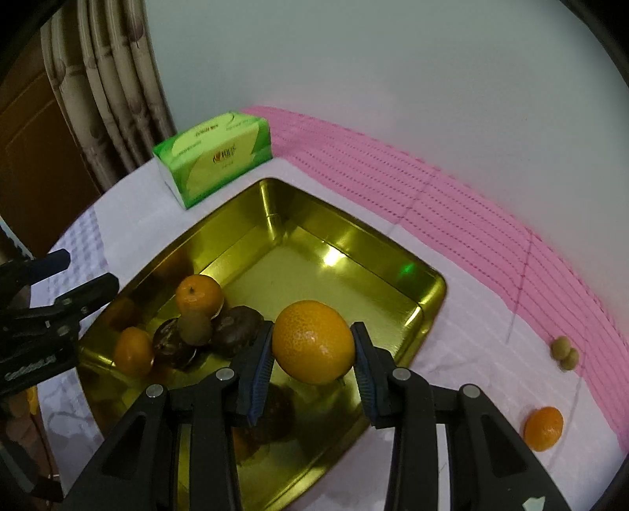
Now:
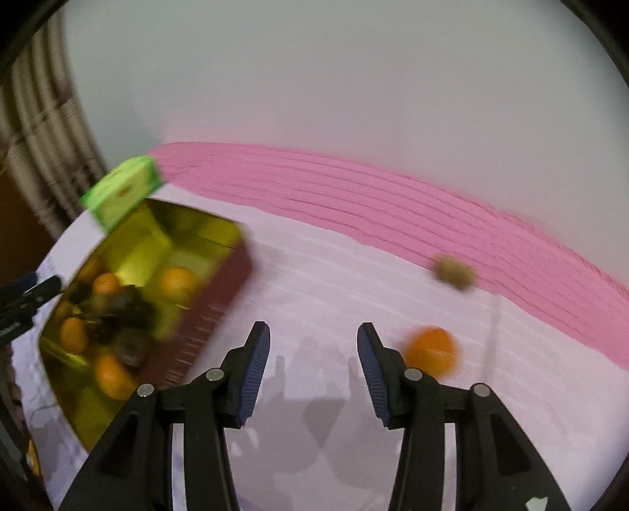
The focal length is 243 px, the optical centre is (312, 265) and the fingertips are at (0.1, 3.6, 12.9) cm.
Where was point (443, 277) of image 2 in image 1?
[557, 356]
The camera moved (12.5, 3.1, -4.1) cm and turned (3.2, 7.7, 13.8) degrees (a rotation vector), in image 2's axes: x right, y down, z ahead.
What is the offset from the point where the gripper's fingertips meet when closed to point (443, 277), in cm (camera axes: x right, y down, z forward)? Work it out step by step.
Same point in image 1: (557, 356)
Lens distortion: too large to triangulate
Depth ≈ 20.5 cm
Right of the camera ≈ 12.4 cm
Down from the camera ≈ 1.1 cm
From the fingertips = (right, down, depth) - fingertips = (12.4, 1.1, 20.5) - (0.1, 3.6, 12.9) = (12.3, -2.5, 7.6) cm
Between the fingers? no
